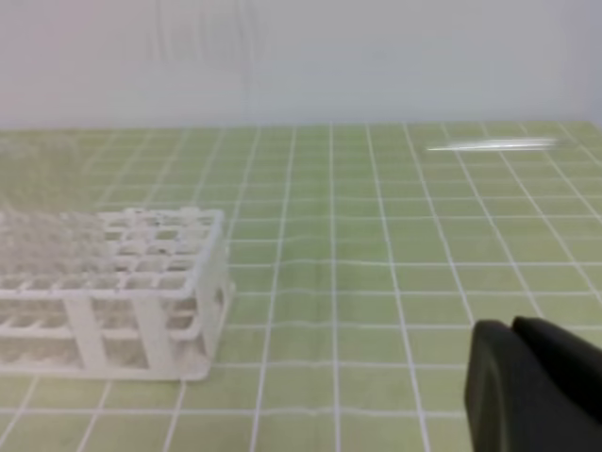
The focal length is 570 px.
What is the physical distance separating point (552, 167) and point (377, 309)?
0.29 metres

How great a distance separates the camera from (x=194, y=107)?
2.209 ft

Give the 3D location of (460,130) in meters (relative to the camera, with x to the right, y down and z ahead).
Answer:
(0.176, -0.105, 0.643)

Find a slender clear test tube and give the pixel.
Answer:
(490, 145)

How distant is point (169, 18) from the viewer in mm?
627

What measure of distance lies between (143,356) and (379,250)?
0.633 ft

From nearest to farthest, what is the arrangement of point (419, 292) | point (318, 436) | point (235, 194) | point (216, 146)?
point (318, 436) → point (419, 292) → point (235, 194) → point (216, 146)

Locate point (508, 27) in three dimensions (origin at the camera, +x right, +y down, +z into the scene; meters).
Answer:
(0.219, -0.210, 0.624)

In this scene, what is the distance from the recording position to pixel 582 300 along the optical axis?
0.38 metres

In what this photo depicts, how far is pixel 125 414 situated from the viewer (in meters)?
0.30

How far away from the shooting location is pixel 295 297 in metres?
0.38

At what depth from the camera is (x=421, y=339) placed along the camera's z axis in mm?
347

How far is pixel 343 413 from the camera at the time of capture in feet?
0.97

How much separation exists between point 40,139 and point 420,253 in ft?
1.43

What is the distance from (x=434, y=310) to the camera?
1.215ft

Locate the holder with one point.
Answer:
(113, 284)

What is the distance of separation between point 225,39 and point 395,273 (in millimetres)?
363

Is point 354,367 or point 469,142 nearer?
point 354,367

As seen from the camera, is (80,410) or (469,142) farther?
(469,142)
